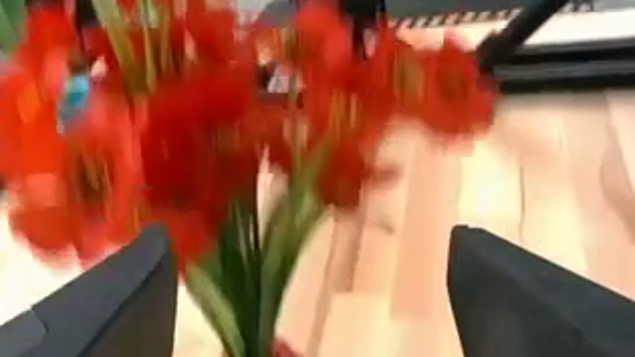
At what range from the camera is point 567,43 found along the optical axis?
72.0 cm

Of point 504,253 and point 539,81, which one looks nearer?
point 504,253

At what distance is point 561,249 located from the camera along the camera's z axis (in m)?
0.506

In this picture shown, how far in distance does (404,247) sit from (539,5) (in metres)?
0.278

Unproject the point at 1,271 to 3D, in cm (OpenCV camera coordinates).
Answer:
(-29.6, 8.7, 59.0)

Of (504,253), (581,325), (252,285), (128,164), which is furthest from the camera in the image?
(252,285)

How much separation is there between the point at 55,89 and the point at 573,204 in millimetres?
454

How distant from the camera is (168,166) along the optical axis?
18.5cm

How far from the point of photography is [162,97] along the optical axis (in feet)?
0.602

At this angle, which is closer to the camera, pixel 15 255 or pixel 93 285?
pixel 93 285

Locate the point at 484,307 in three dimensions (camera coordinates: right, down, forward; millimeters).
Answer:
(23, 18, 95)

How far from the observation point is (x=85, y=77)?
0.615ft

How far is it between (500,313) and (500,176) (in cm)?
51.4

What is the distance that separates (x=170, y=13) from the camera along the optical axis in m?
0.187

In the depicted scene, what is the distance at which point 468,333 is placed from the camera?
101 mm

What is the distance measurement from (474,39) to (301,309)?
413mm

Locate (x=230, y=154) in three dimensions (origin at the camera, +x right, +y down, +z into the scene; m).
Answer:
(-0.026, -0.007, 0.193)

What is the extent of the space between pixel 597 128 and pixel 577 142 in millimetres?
29

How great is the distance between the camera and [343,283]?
20.18 inches

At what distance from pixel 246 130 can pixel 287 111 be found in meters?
0.013

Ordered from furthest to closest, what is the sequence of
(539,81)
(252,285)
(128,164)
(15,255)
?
1. (539,81)
2. (15,255)
3. (252,285)
4. (128,164)

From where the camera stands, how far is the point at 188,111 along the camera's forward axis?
0.608 ft

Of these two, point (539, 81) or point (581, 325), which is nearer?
point (581, 325)
